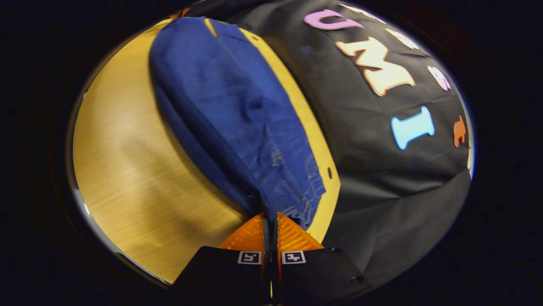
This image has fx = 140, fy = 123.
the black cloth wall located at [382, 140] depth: 44.8 cm
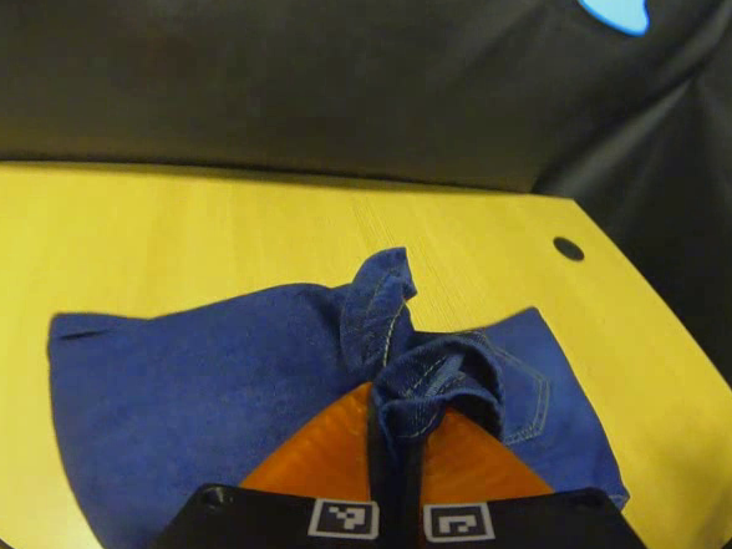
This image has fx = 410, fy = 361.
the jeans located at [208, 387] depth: 22.7 cm
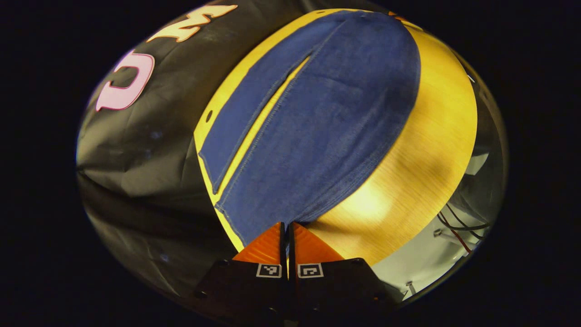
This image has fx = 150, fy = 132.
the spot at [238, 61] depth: 44.0 cm
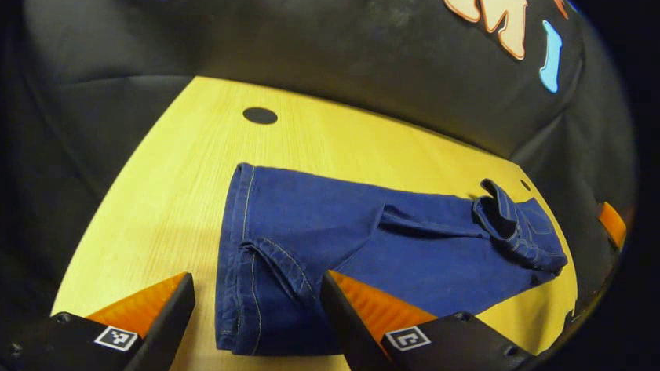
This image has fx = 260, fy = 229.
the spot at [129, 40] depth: 27.1 cm
